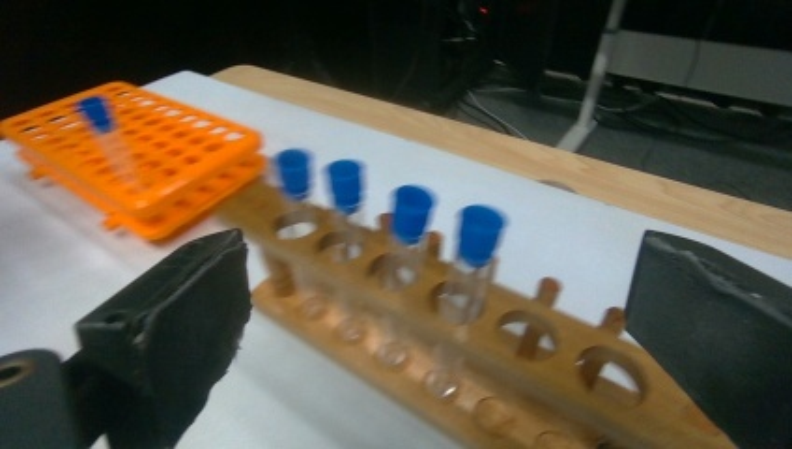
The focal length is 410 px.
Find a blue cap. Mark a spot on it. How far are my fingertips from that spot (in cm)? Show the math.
Where the fingertips would meet: pixel (427, 247), depth ~ 11.2 cm
Blue cap: pixel (482, 219), depth ~ 14.1 cm
Forward = object depth - fingertip depth = 14.1 - 11.2 = 2.9 cm
Right of the fingertips ~ 2.2 cm
Down from the fingertips ~ -0.8 cm
Total distance = sqrt(forward**2 + right**2 + down**2) = sqrt(2.9**2 + 2.2**2 + (-0.8)**2) = 3.7 cm
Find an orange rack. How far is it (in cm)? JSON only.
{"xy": [193, 159], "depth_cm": 33.2}
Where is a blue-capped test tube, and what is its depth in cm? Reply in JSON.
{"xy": [471, 272], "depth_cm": 15.0}
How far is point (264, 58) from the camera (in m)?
1.571
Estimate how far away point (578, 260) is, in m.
0.291
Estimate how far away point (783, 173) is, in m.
1.393
